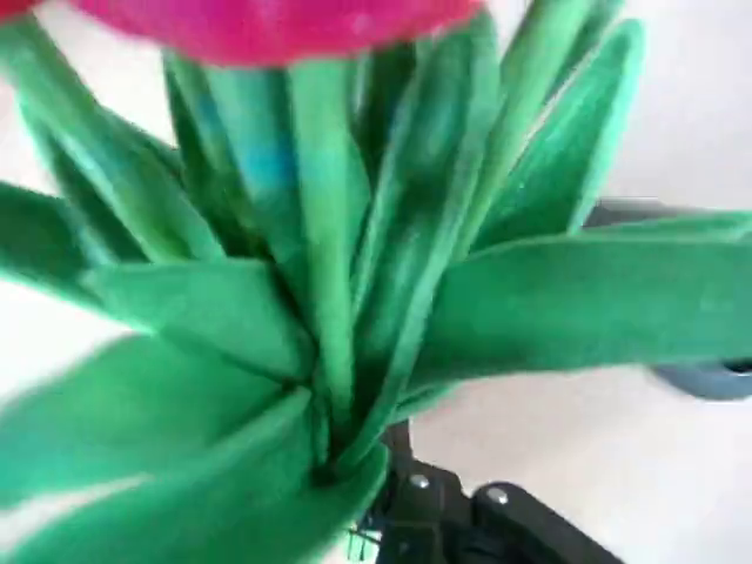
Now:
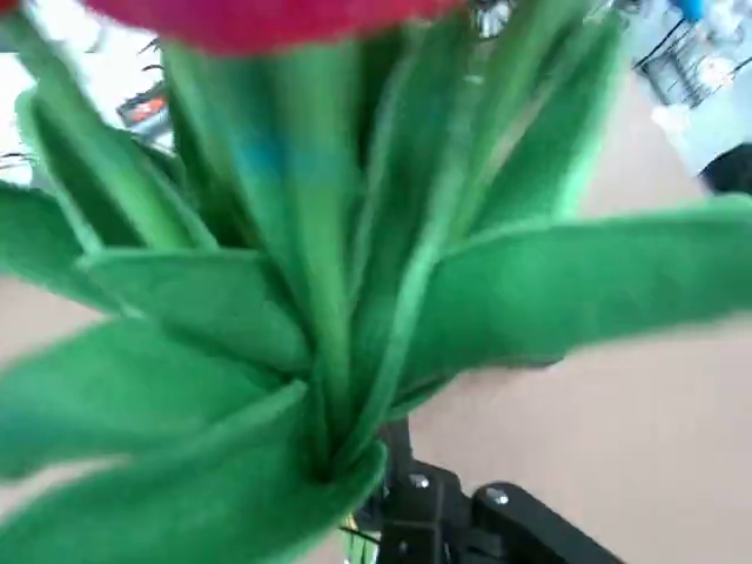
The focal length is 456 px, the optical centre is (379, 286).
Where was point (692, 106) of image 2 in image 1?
out of view
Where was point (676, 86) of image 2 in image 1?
out of view
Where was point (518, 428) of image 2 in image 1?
[614, 396]
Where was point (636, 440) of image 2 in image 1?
out of view
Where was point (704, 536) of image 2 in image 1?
out of view
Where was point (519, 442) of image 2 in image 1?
[612, 414]
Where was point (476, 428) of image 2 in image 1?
[549, 395]
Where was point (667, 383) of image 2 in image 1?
out of view
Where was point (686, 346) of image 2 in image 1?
out of view
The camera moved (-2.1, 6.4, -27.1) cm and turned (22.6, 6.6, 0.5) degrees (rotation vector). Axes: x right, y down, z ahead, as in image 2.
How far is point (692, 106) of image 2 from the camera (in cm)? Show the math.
In image 1: out of view, so can't triangulate
Depth ≈ 177.4 cm
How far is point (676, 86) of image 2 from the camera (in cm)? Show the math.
In image 1: out of view, so can't triangulate
Depth ≈ 177.3 cm
